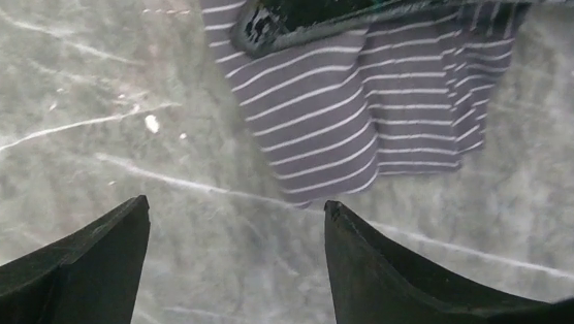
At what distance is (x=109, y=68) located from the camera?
195 millimetres

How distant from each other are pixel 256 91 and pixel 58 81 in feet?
0.31

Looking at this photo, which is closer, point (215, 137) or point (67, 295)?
point (67, 295)

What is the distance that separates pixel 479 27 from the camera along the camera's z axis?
0.596 feet

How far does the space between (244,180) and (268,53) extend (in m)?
0.07

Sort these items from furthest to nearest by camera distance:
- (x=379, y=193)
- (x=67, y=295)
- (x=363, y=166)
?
(x=379, y=193)
(x=363, y=166)
(x=67, y=295)

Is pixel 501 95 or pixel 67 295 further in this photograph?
pixel 501 95

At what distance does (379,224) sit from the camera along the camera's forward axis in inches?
9.20

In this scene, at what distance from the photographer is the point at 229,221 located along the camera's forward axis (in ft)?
0.74

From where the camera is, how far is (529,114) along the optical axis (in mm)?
217

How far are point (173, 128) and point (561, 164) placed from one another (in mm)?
188

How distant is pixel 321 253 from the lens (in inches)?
9.36

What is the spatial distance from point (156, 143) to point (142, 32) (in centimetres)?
5.2

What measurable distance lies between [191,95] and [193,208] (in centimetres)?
5.8

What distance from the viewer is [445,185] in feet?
0.75

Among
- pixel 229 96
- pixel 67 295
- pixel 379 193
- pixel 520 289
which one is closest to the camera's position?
pixel 67 295

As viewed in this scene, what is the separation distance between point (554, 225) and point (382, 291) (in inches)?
7.75

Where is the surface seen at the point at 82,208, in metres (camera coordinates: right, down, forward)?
(-0.104, 0.024, 0.219)

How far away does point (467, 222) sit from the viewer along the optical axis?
23.6 cm

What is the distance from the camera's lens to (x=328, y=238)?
14.1 centimetres

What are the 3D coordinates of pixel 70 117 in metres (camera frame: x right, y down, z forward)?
(-0.102, -0.021, 0.202)

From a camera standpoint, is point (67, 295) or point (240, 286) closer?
point (67, 295)

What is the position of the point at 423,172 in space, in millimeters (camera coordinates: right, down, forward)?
(61, 5, 209)
